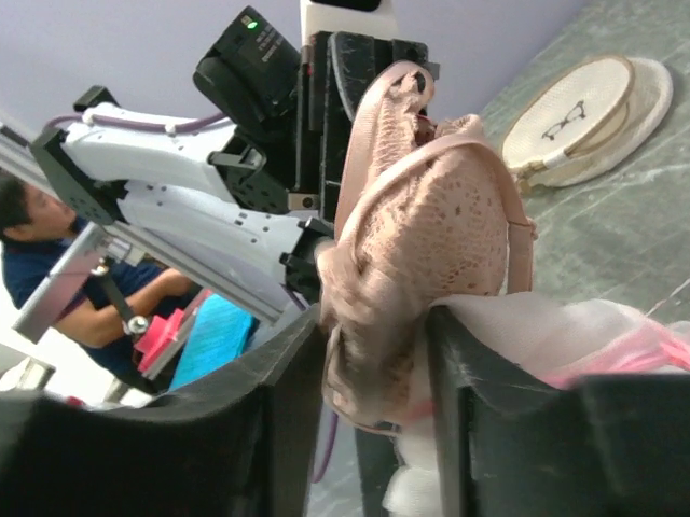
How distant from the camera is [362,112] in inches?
6.23

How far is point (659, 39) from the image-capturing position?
476 millimetres

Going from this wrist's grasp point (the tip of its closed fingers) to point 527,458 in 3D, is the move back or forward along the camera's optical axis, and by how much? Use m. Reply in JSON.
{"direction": "back", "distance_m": 0.100}

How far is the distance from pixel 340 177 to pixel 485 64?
57.9cm

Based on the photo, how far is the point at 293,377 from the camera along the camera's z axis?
0.356 feet

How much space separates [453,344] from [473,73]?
2.354 feet

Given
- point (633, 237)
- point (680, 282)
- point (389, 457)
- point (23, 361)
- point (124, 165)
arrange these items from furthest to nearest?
point (23, 361), point (124, 165), point (389, 457), point (633, 237), point (680, 282)

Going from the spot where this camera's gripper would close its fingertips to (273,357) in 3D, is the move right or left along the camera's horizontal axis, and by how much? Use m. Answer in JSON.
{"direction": "left", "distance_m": 0.026}

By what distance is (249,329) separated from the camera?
95.0 cm

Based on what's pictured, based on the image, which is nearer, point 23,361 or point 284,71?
point 284,71

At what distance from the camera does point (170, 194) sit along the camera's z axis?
1.725ft

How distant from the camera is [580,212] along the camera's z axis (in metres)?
0.422

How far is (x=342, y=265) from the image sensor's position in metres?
0.138

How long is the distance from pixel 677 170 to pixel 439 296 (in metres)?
0.339

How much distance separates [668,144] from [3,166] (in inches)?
36.05

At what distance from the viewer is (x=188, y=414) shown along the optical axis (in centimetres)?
6.5

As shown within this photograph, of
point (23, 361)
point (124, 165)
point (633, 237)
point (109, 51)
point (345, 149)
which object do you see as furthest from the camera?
point (23, 361)

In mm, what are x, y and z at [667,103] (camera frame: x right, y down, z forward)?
(298, -144, 398)

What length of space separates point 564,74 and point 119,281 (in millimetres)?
1257

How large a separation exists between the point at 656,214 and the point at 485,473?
370 mm

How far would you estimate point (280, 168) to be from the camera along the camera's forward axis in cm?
36.5

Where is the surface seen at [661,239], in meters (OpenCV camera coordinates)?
(0.244, -0.015, 0.335)

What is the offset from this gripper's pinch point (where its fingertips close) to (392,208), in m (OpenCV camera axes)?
(0.003, -0.033, -0.014)

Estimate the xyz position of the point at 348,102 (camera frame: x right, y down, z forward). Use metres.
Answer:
(0.002, -0.077, 0.231)

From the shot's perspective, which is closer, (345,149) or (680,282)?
(345,149)

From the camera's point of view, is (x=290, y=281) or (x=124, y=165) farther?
(x=290, y=281)

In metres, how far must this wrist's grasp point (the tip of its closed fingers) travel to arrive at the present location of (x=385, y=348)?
0.013
